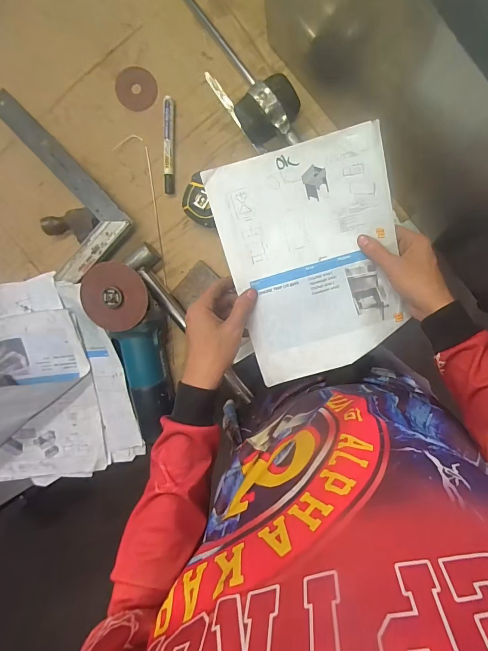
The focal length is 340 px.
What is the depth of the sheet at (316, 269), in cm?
41.5
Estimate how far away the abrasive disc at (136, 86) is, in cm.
52.7
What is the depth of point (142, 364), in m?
0.49
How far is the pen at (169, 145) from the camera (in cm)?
52.9
